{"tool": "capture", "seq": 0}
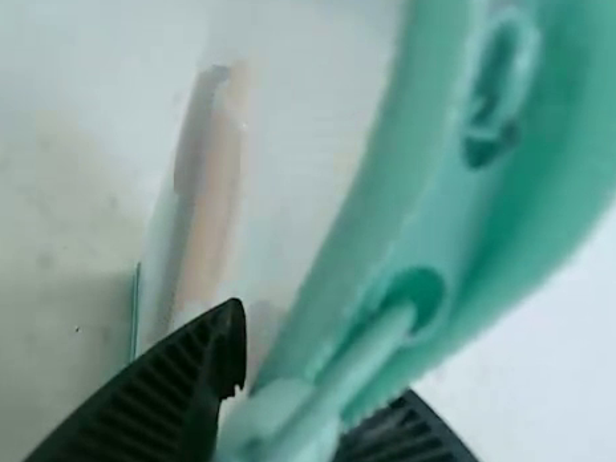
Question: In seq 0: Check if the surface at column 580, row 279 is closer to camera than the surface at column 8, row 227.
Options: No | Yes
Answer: No

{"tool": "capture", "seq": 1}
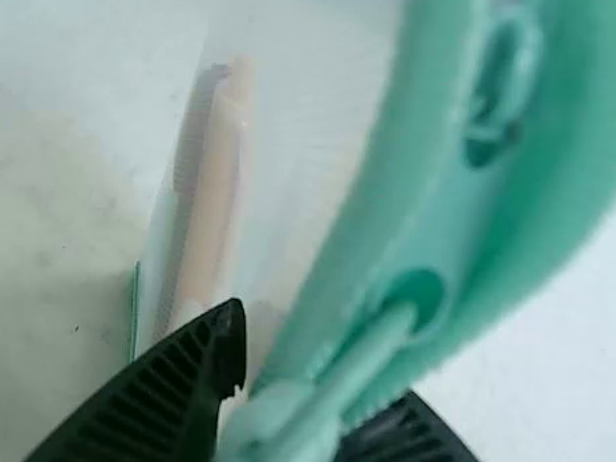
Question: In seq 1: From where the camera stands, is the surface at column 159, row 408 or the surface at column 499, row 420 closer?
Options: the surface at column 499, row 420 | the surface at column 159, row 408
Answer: the surface at column 159, row 408

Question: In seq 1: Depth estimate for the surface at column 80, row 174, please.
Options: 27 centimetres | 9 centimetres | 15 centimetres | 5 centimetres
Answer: 27 centimetres

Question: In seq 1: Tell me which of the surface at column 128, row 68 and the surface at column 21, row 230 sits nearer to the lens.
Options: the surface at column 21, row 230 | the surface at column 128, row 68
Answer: the surface at column 21, row 230

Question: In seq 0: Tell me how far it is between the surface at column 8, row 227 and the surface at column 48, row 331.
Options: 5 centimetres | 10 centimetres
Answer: 5 centimetres

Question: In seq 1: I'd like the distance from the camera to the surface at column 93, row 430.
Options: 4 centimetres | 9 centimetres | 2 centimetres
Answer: 9 centimetres

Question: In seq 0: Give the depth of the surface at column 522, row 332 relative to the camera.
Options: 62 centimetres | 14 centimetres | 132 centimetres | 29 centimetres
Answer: 29 centimetres

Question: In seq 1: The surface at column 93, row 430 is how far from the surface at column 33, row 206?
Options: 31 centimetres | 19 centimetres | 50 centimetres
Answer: 19 centimetres

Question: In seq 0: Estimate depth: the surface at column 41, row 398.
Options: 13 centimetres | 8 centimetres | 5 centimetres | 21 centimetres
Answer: 21 centimetres

